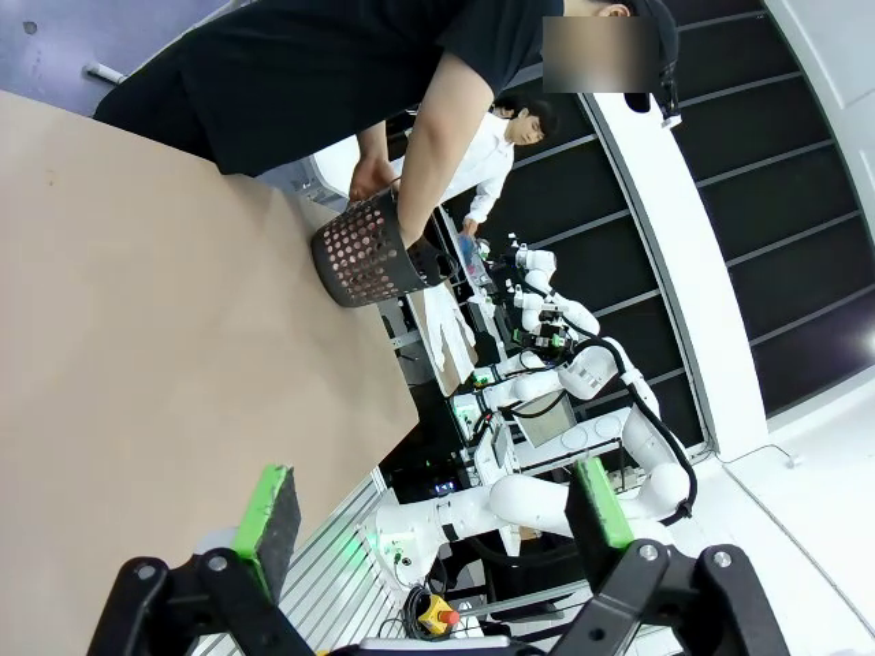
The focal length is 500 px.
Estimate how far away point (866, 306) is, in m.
3.36
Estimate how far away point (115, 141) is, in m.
0.50
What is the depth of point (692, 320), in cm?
377.8
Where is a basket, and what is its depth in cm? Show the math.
Location: (365, 267)
Endpoints: (342, 213), (404, 293)
Size in the image = √((404 − 342)² + (293 − 213)²) = 101 px
Real size ≈ 20.8 cm
Distance = focal length × real size / size in the image = 500 × 20.8 / 101 = 103.0 cm
